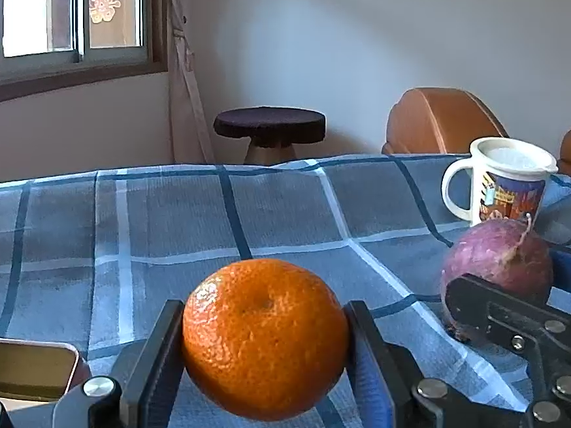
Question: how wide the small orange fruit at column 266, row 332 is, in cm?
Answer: roughly 4.3 centimetres

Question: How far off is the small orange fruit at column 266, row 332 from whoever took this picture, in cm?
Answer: roughly 9.3 centimetres

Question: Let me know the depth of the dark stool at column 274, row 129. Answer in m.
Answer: roughly 2.064 metres

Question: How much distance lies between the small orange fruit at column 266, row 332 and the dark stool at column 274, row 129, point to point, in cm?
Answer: roughly 201.8 centimetres

